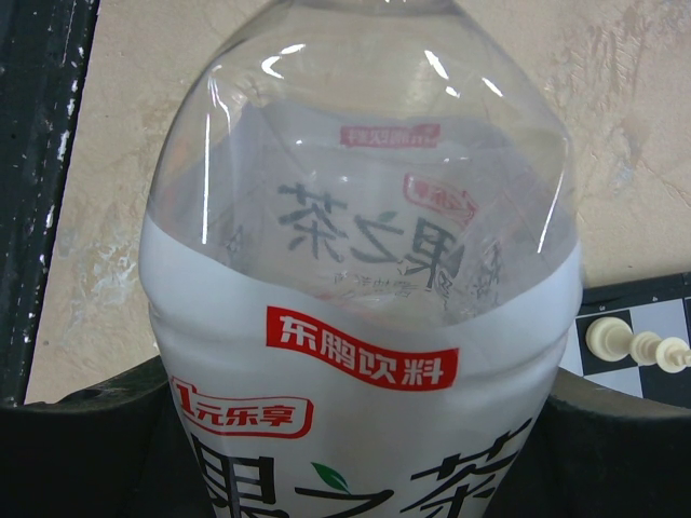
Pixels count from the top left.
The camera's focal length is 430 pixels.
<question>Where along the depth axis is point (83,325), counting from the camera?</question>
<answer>Point (83,325) sits about 9.9 in away.</answer>
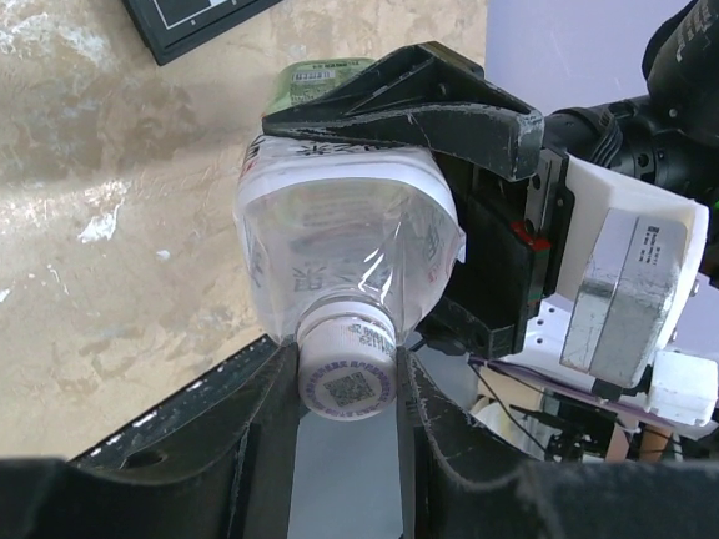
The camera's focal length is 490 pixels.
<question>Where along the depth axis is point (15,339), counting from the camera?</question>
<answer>Point (15,339) sits about 10.8 in away.</answer>
